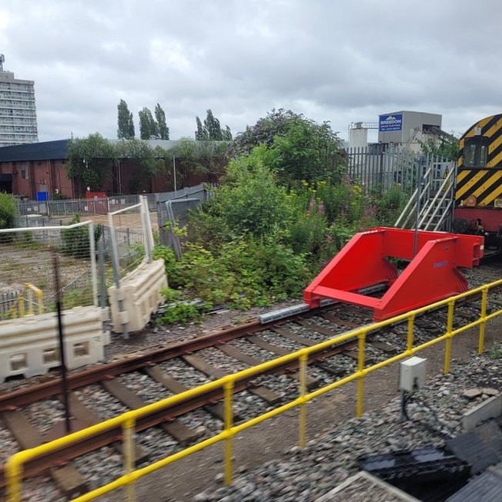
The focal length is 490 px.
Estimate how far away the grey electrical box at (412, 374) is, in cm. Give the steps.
Opposite edges: (412, 356), (412, 391)
Real span ≈ 34.7 cm
Apparent span = 391 − 356 = 35 px
Depth = focal length × real span ÷ apparent span = 490 × 34.7 ÷ 35 = 485.8 cm
